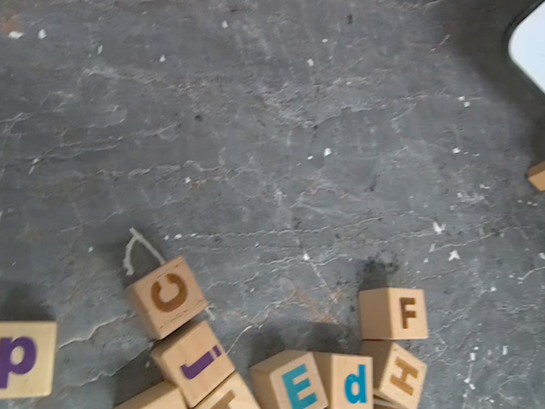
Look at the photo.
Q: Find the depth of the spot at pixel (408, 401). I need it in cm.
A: 25.8
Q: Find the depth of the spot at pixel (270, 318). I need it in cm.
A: 26.0
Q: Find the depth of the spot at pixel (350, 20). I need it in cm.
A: 36.2
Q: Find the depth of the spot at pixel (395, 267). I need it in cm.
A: 31.7
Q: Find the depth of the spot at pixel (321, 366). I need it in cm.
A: 24.6
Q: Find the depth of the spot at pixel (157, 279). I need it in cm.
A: 20.3
